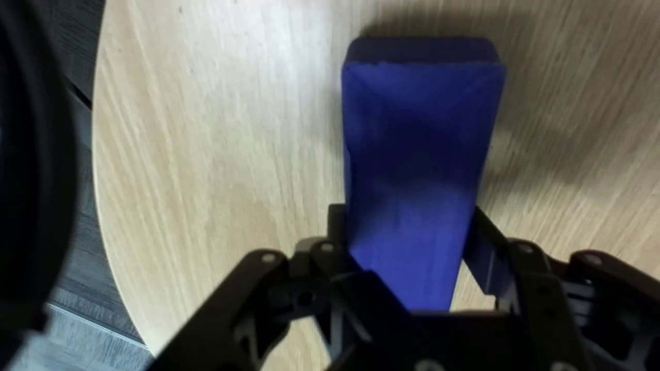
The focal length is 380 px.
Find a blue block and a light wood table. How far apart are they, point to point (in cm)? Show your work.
Blue block: at (420, 129), depth ≈ 12.7 cm
Light wood table: at (217, 169), depth ≈ 19.6 cm
Difference across the image ≈ 9.0 cm
Depth difference = 19.6 - 12.7 = 6.9 cm
Total distance = sqrt(difference across the image^2 + depth difference^2) = sqrt(9.0^2 + 6.9^2) = 11.3 cm
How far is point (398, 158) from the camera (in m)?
0.134
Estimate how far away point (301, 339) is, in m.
0.275
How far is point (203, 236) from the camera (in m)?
0.226
